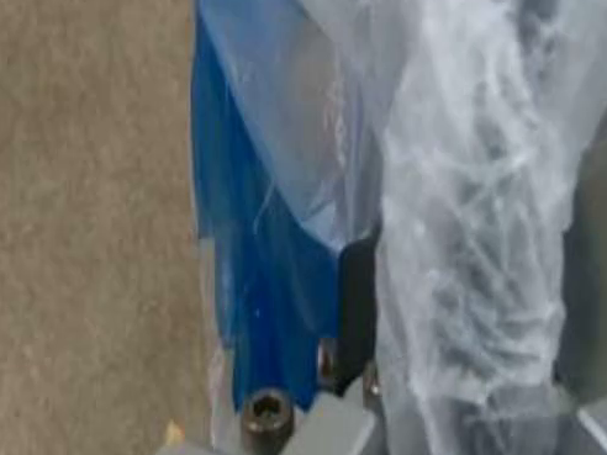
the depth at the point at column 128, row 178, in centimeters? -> About 37.7cm
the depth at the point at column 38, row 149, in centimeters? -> About 37.2cm
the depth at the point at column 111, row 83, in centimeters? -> About 37.5cm
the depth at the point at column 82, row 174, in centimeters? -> About 37.5cm
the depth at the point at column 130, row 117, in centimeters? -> About 37.6cm
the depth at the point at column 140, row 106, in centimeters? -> About 37.7cm
